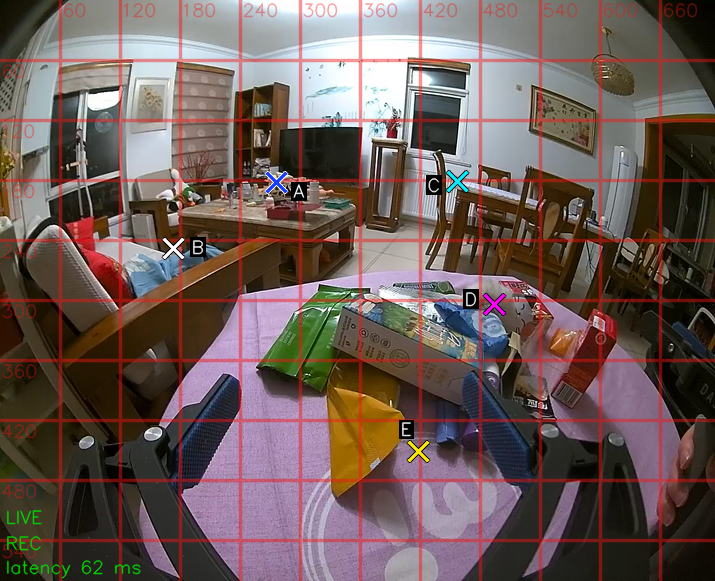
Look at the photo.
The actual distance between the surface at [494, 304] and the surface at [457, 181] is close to 336.8 centimeters.
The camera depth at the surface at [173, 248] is 226.0 centimeters.
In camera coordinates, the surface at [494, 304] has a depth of 28.1 centimeters.
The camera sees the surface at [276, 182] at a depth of 215.0 centimeters.
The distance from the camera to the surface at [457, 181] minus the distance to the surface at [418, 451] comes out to 288.8 centimeters.
